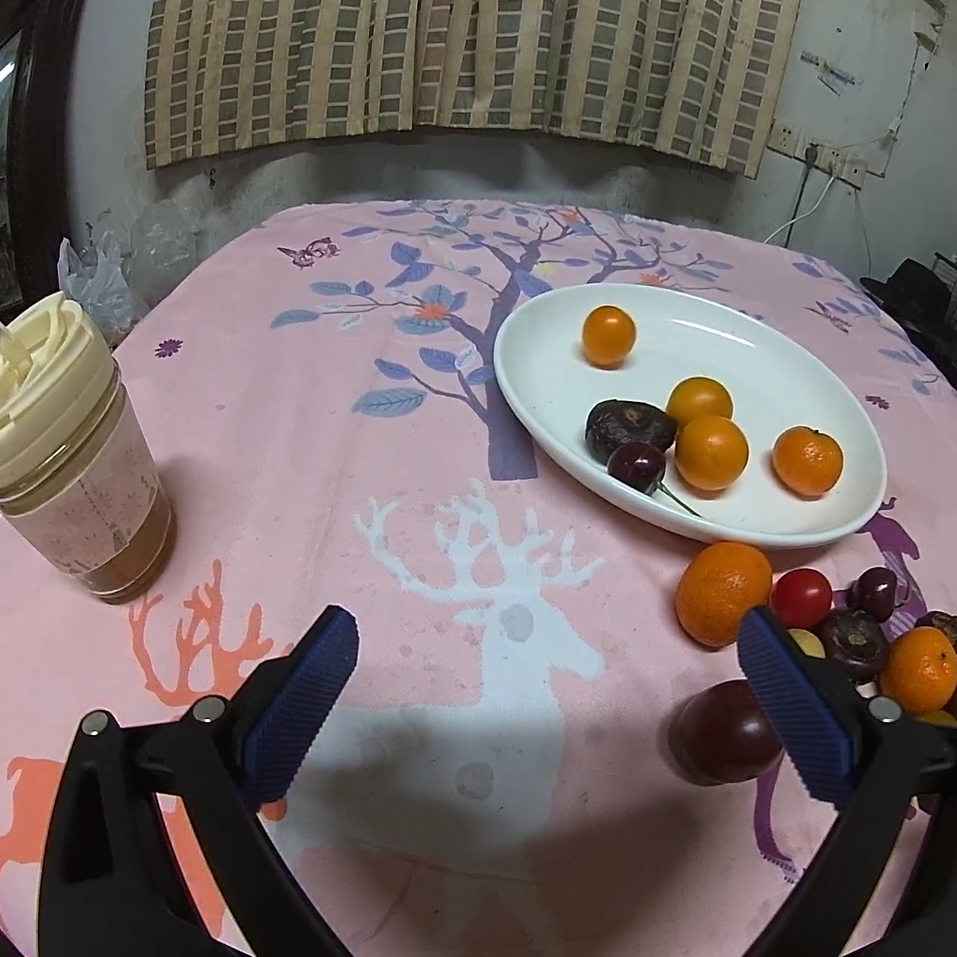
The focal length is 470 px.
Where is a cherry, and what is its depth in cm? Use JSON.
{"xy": [635, 468], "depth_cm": 20.3}
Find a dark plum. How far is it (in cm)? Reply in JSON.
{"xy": [721, 735], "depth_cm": 13.0}
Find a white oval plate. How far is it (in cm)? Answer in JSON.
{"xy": [714, 323], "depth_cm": 35.1}
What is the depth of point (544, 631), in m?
0.180
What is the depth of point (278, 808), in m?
0.110
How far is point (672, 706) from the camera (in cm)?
16.3
